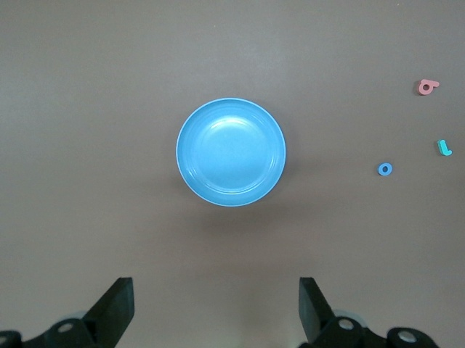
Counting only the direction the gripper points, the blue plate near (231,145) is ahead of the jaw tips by 36 cm.
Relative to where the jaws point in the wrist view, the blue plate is 9 cm up.
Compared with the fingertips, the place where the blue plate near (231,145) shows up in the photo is higher.
